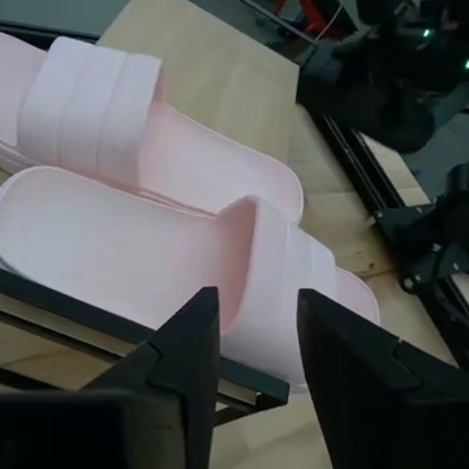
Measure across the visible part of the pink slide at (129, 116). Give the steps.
Physical span ≈ 8.7 cm
Edges: (115, 185), (142, 54)
Span in the image = √((142 - 115)² + (185 - 54)²) = 134 px
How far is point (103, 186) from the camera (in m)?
0.248
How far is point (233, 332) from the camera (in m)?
0.213
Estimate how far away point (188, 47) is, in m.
0.420
